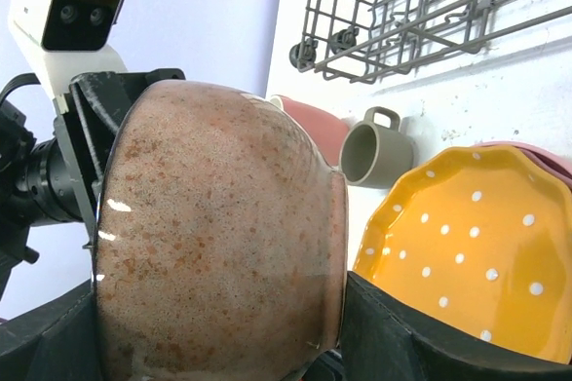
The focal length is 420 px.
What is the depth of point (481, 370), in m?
0.061
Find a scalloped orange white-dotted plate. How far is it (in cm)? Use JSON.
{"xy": [474, 250], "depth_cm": 29.4}
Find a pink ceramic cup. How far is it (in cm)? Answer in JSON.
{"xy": [326, 129], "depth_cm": 52.4}
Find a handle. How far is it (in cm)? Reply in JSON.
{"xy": [375, 109], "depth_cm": 42.9}
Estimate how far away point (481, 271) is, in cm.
28.5
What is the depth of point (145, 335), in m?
0.108
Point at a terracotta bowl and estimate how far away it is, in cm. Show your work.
Position in the image: (220, 248)
Endpoints: (95, 251), (345, 259)
Size in the image = √((345 − 95)² + (259 − 251)²) = 250 px
Actual size ≈ 7.1 cm
Depth = focal length × actual size ÷ size in the image = 420 × 7.1 ÷ 250 = 11.9 cm
